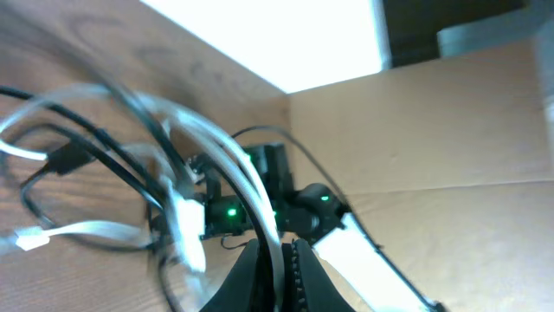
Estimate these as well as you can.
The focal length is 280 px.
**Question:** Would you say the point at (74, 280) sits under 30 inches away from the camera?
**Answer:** yep

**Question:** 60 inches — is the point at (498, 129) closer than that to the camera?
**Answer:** yep

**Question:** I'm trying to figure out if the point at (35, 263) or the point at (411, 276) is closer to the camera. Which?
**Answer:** point at (35, 263)

